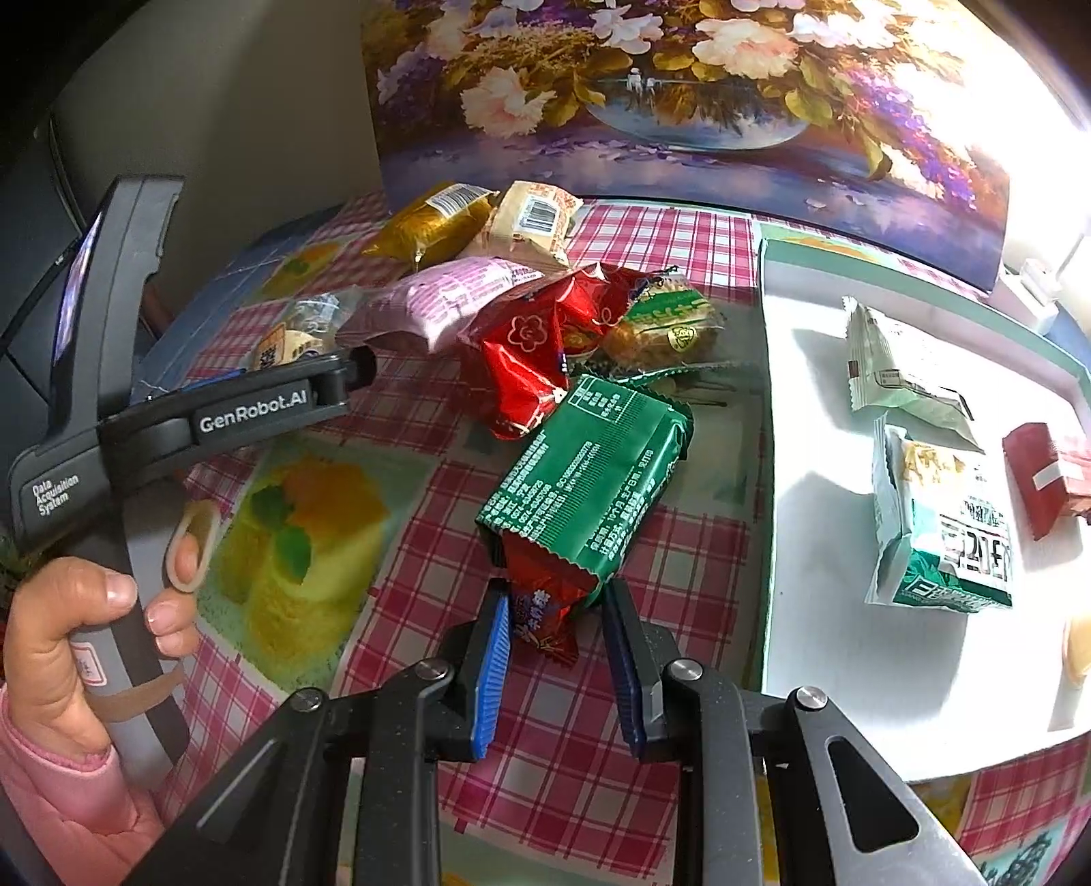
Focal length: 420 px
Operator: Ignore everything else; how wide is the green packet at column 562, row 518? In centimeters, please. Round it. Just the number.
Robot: 4
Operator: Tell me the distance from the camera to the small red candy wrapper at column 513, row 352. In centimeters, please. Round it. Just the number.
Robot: 13
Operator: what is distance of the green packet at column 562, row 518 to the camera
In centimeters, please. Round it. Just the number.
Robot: 12
